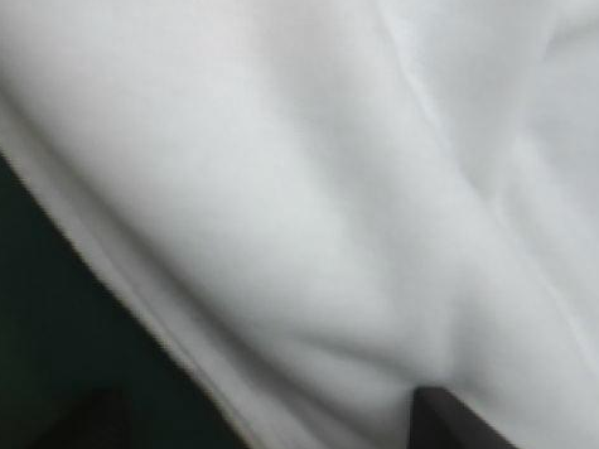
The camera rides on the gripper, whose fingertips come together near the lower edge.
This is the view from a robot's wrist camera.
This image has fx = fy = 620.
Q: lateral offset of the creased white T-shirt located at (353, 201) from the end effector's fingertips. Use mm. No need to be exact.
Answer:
right by 13
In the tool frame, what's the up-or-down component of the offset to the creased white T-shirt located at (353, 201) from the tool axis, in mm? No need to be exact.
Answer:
up by 45
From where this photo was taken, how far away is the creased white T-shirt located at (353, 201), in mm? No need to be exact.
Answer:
106
